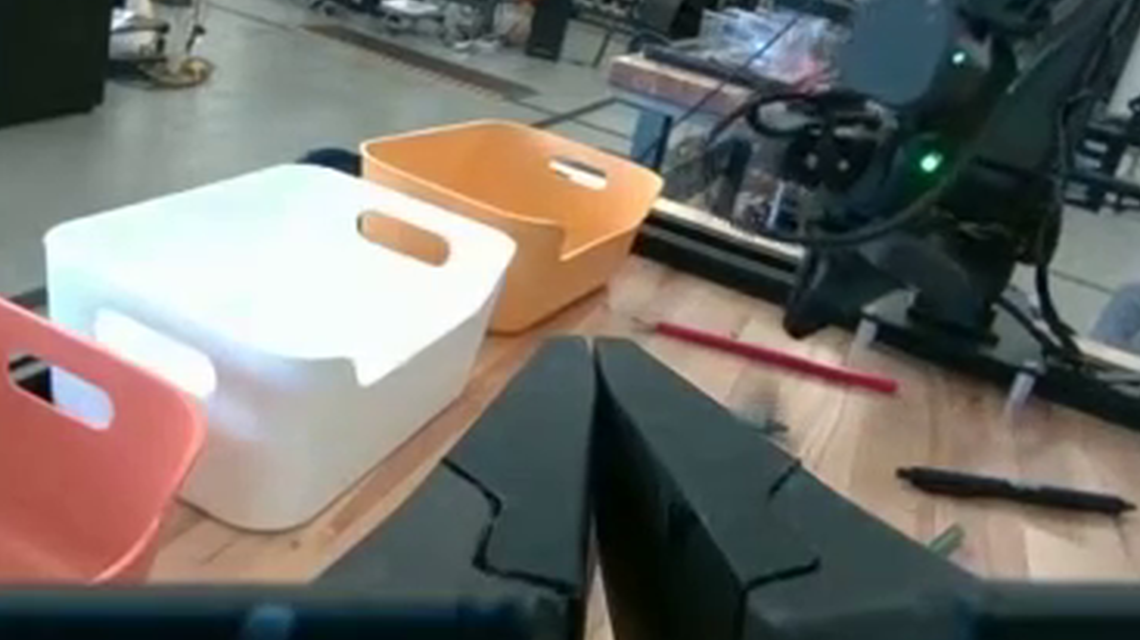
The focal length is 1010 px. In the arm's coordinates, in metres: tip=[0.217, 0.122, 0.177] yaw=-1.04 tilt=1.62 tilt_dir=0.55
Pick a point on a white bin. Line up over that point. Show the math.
White bin: at (228, 281)
Where the gripper would land: below the picture
Gap right in the picture ≈ -0.129 m
Gap up in the picture ≈ 0.387 m
Picture right, in the arm's axes = (cos(yaw), sin(yaw)) = (cos(-1.04), sin(-1.04)) = (0.506, -0.862)
Picture up, in the arm's axes = (-sin(yaw), cos(yaw)) = (0.862, 0.506)
Move = gap right × picture right + gap up × picture up = -0.129 × (0.506, -0.862) + 0.387 × (0.862, 0.506) = (0.268, 0.307) m
Goal = tip + move = (0.217, 0.122) + (0.268, 0.307) = (0.485, 0.429) m
Length of the move = √(0.268² + 0.307²) = 0.408 m
Lined up to begin with (within 0.02 m)? 0.408 ≥ 0.02, so no
